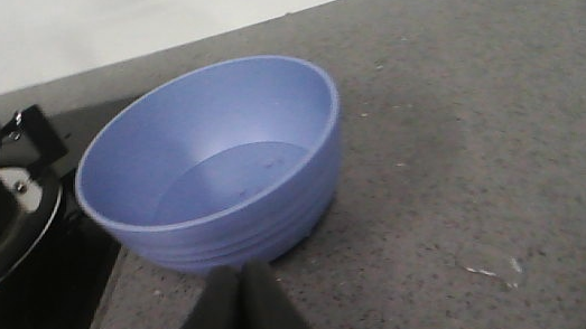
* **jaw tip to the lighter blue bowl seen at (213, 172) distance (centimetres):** 24
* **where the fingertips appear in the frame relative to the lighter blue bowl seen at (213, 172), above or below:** below
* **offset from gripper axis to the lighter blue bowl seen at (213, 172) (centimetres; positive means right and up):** -2, -7
